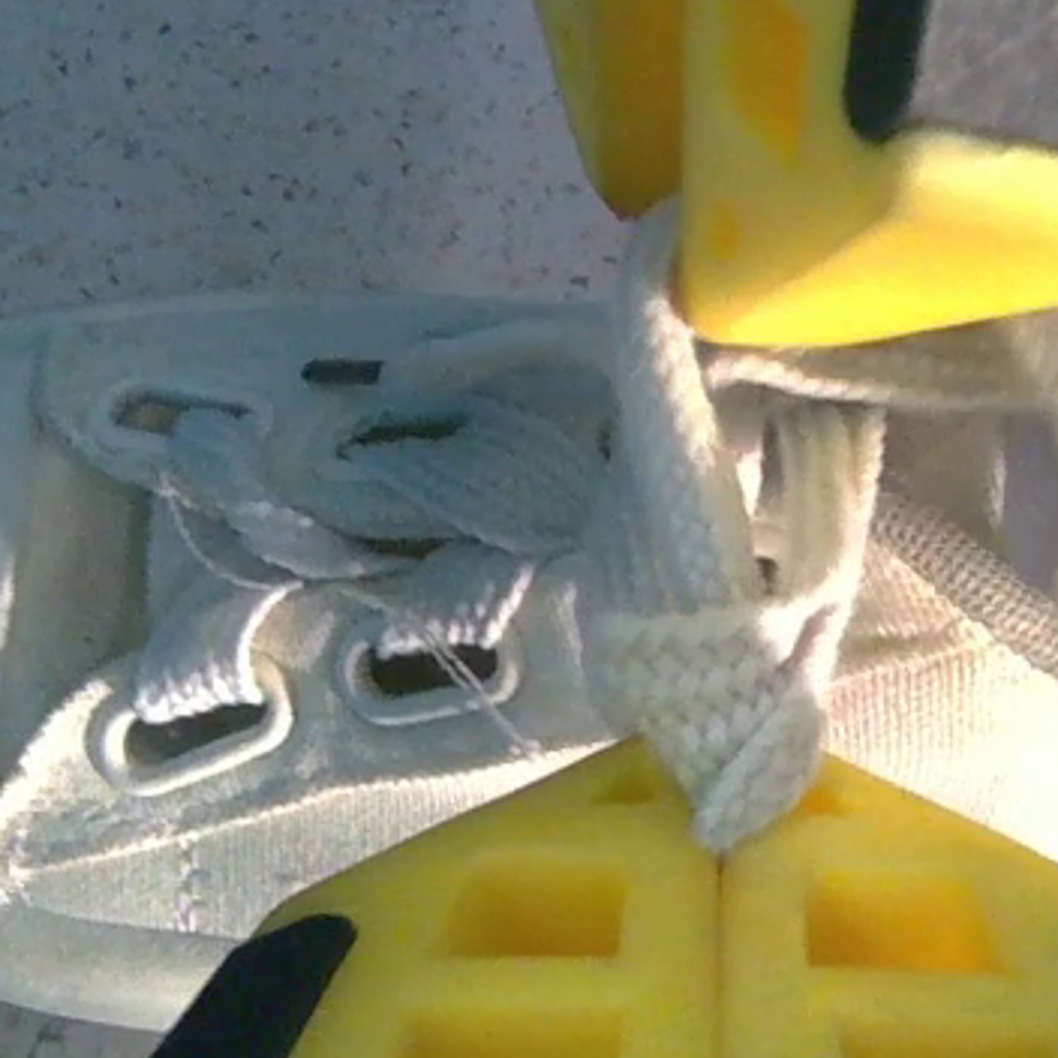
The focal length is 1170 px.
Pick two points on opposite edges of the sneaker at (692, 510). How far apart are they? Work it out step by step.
Actual size ≈ 4.5 cm
Edges: (649, 219), (741, 835)
Size in the image = √((741 - 649)² + (835 - 219)²) = 623 px
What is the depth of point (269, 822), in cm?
13.2
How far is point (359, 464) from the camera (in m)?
0.130
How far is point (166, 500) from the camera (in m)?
0.133
